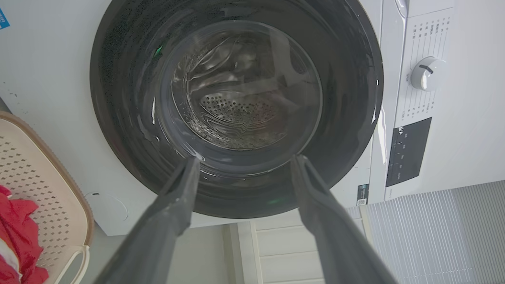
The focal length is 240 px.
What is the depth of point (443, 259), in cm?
197.0
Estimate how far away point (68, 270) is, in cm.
42.1
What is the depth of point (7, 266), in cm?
33.5
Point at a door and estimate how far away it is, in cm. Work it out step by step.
Location: (127, 103)
Edges: (92, 101), (381, 101)
Apparent span = 381 - 92 = 289 px
True span ≈ 48.9 cm
Distance = focal length * true span / apparent span = 240 * 48.9 / 289 = 40.6 cm
